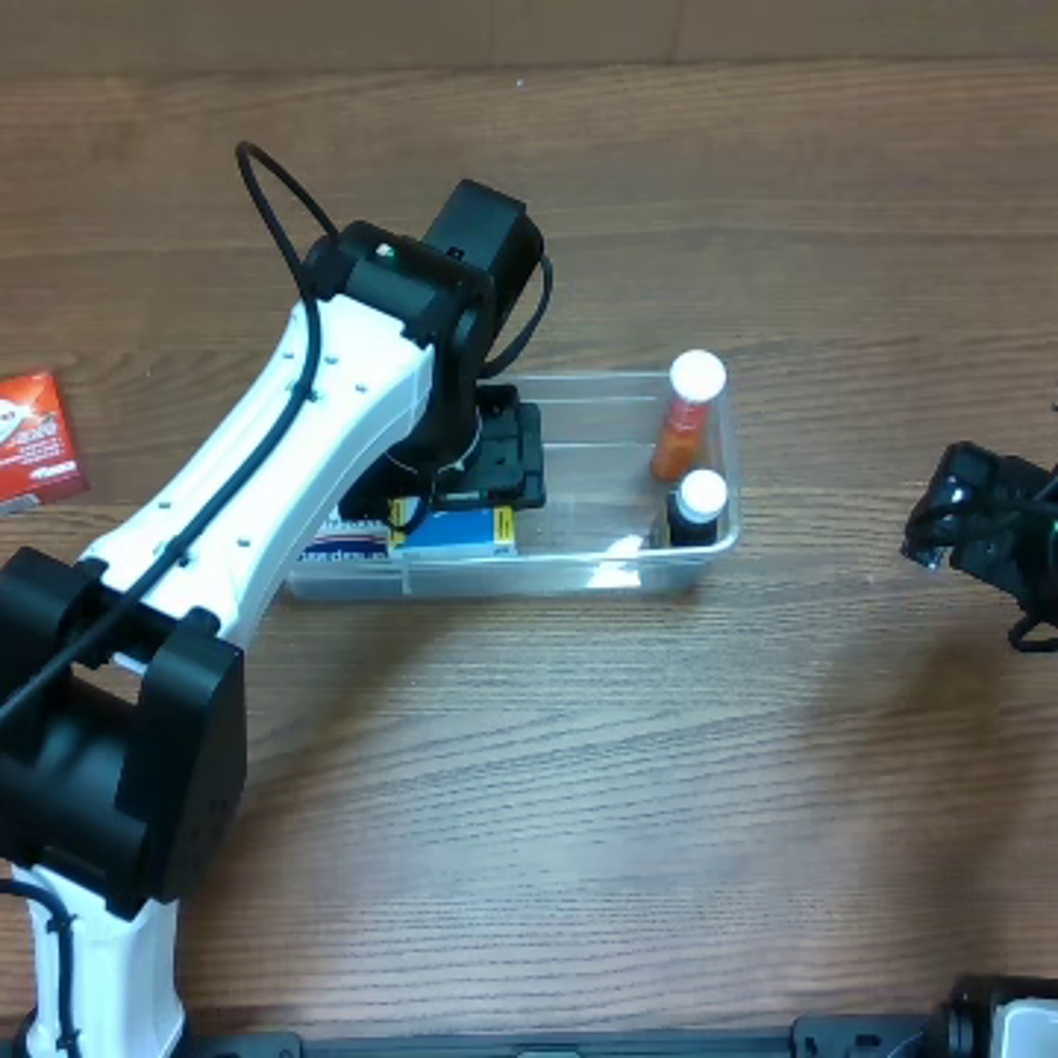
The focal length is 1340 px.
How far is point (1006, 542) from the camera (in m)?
0.69
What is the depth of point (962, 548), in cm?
68.9
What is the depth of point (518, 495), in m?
0.77
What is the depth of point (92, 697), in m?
0.52
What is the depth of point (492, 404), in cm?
77.0
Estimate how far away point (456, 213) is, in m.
0.67
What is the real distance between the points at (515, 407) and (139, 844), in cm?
36.4
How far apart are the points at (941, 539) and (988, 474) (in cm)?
4.2
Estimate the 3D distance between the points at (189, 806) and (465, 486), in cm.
31.5
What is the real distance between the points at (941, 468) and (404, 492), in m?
0.29
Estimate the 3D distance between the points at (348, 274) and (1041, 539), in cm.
36.2
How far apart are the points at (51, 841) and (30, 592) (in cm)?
10.2
